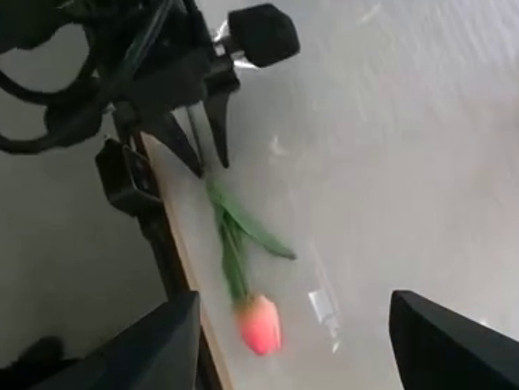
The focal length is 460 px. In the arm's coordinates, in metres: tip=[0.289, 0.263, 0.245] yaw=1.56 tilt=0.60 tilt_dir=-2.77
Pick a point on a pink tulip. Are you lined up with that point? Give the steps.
Pink tulip: at (258, 325)
Where the gripper would land if lowered vertically: (361, 321)
Offset right in the picture ≈ -0.075 m
Offset up in the picture ≈ -0.003 m
Picture right, in the arm's axes = (cos(yaw), sin(yaw)) = (cos(1.56), sin(1.56)) = (0.011, 1.000)
Picture up, in the arm's axes = (-sin(yaw), cos(yaw)) = (-1.000, 0.011)
Move = offset right × picture right + offset up × picture up = -0.075 × (0.011, 1.000) + (-0.003) × (-1.000, 0.011) = (0.002, -0.075) m
New position = tip + move = (0.289, 0.263) + (0.002, -0.075) = (0.291, 0.188) m
Distance to move = √(0.002² + (-0.075)²) = 0.075 m
Lined up (within 0.02 m)? 0.075 ≥ 0.02, so no
